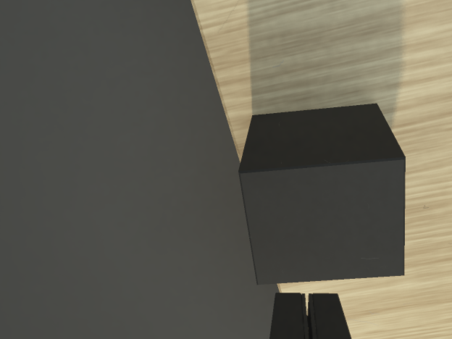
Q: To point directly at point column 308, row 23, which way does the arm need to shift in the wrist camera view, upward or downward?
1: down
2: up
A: 2
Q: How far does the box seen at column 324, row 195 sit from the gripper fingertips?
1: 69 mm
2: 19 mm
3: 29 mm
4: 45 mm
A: 1
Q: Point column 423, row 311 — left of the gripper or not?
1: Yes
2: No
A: 2
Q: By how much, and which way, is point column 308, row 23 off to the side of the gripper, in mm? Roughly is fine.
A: Right by 7 mm.
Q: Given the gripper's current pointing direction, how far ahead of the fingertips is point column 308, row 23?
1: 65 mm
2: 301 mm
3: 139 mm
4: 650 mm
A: 3
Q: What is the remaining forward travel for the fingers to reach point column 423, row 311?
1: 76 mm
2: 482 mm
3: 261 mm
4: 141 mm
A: 4
